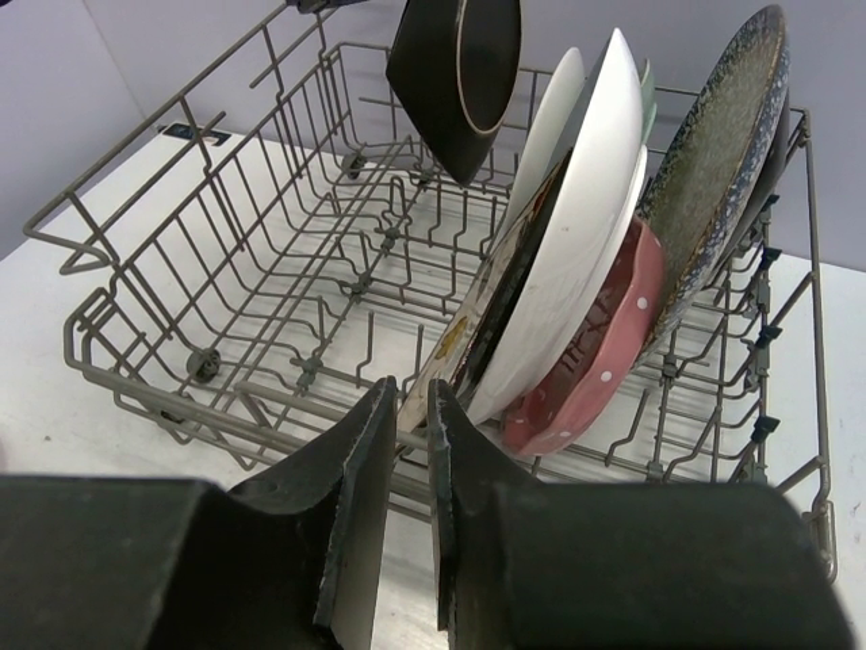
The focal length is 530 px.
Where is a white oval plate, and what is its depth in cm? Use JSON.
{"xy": [587, 229], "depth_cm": 21.7}
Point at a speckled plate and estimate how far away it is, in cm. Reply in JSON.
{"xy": [696, 199], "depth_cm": 37.5}
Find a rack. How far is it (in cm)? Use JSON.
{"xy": [353, 233], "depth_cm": 57.8}
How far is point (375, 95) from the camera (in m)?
0.65
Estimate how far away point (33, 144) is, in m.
0.69
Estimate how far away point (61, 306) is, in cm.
59.6
